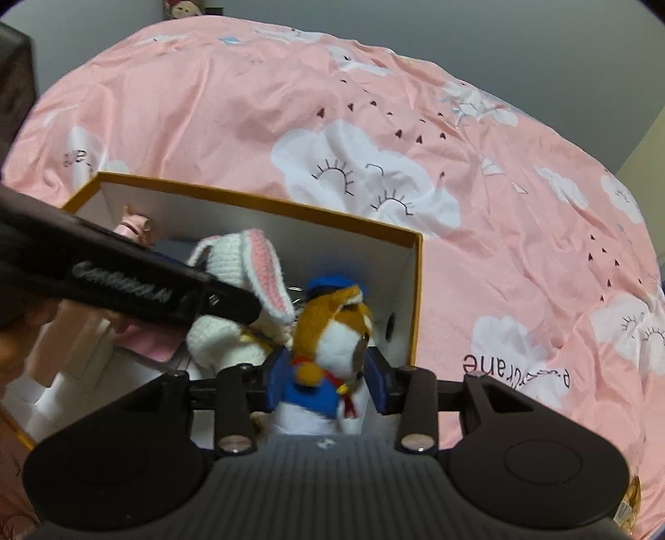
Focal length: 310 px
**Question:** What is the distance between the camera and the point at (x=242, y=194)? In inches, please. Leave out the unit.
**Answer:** 8.1

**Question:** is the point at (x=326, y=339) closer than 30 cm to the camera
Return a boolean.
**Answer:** true

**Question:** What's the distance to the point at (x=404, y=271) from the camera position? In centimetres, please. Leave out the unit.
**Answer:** 21.8

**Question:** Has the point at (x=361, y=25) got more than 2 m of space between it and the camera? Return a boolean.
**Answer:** false

